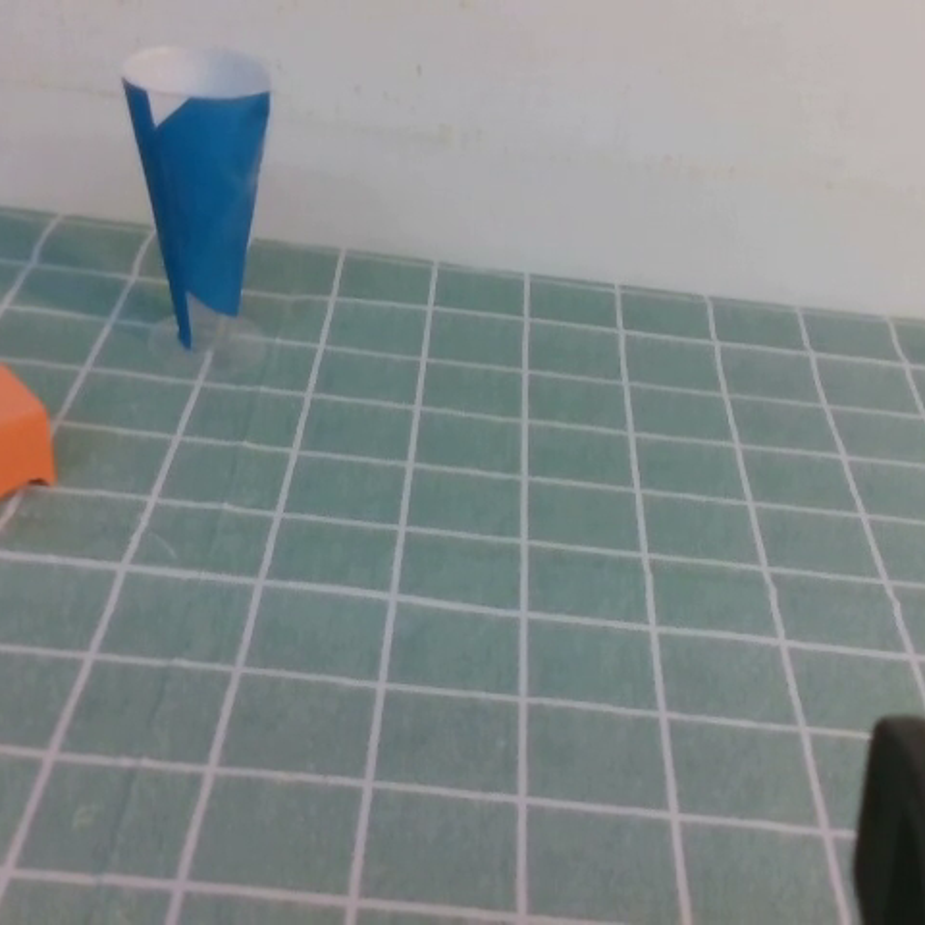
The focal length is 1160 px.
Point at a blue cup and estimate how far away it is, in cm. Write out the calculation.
Pixel: (201, 105)
Opposite edges: (196, 51), (196, 326)
Size in the image = 326 - 51 = 275 px
True size ≈ 10.9 cm
Distance = focal length * true size / size in the image = 1160 * 10.9 / 275 = 46.0 cm
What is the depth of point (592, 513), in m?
0.461
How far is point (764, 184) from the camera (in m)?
0.565
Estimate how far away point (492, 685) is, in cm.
38.9
